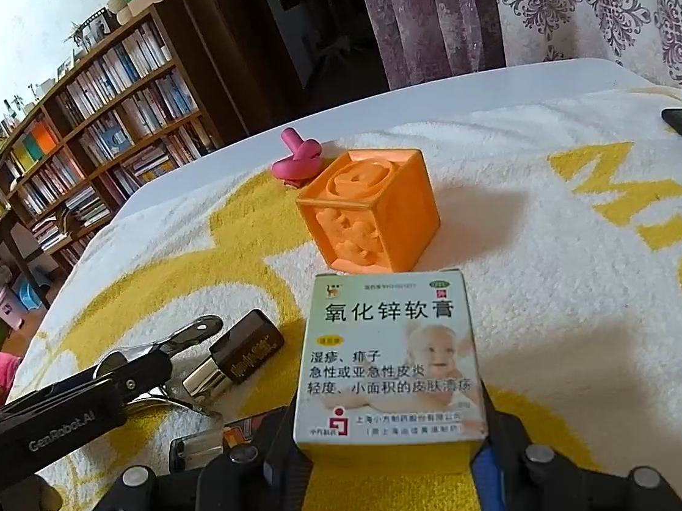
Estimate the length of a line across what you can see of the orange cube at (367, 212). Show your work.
Physical span ≈ 7.2 cm
Opposite edges: (309, 229), (433, 195)
Span in pixels = √((433 - 309)² + (229 - 195)²) = 129 px
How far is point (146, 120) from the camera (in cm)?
127.9
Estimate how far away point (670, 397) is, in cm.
11.5
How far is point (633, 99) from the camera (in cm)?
28.0
